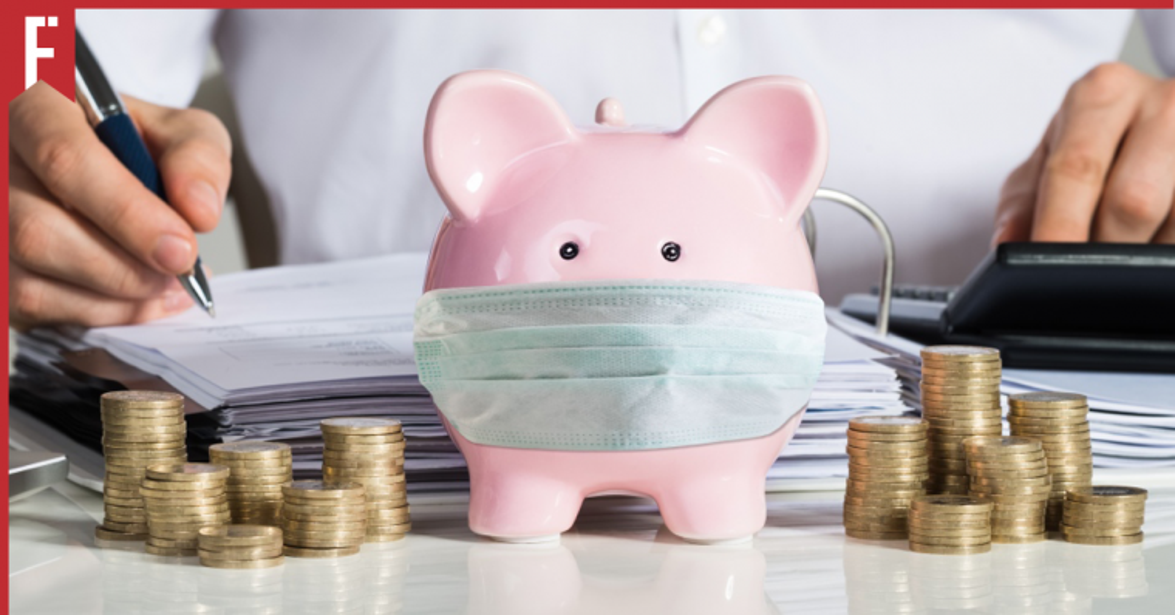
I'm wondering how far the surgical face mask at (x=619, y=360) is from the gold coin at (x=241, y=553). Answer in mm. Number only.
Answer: 117
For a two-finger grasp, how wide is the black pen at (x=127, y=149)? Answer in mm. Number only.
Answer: 13
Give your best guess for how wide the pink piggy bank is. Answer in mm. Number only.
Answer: 110
